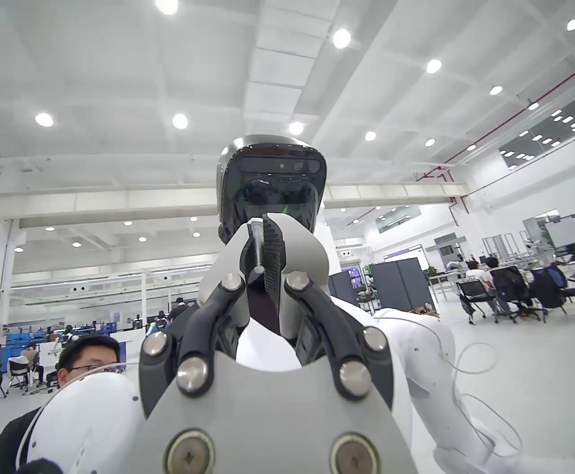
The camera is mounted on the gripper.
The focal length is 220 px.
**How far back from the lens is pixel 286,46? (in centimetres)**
308.1 cm

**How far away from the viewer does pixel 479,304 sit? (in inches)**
128.2 in

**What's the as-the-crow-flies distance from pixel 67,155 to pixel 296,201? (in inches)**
225.2 in

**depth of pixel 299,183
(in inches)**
12.1 in

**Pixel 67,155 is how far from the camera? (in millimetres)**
4071 mm

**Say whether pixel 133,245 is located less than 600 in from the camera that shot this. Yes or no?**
Yes

